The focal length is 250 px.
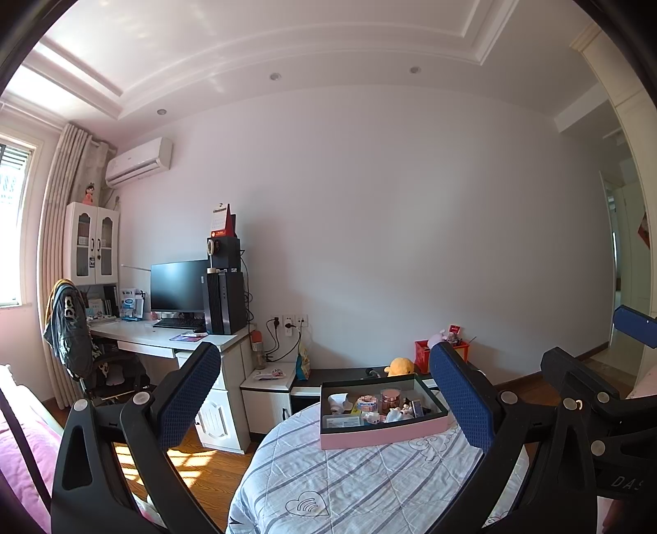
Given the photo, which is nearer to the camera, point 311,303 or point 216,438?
point 216,438

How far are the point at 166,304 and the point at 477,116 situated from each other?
9.767 ft

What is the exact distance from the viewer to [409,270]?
64.61 inches

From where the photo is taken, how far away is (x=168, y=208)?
1799 millimetres

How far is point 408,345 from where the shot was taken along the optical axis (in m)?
1.627

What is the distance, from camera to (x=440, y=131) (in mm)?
1639

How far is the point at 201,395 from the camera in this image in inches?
3.57

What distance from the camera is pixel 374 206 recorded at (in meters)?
1.670

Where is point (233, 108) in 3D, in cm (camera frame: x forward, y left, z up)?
(177.4, 78.5, 141.0)

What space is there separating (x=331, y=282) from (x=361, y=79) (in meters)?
1.638

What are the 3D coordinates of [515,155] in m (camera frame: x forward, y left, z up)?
(1.576, -1.702, 1.013)

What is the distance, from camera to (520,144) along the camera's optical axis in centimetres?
156.6

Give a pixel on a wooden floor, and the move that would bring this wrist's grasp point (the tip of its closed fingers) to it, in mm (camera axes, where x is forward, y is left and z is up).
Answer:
(197, 464), offset (879, 732, -1092)

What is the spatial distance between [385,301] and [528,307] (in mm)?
1273

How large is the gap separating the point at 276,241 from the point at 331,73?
139.7cm

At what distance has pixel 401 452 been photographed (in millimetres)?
398

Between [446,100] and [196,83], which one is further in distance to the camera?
[446,100]

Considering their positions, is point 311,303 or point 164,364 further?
point 164,364
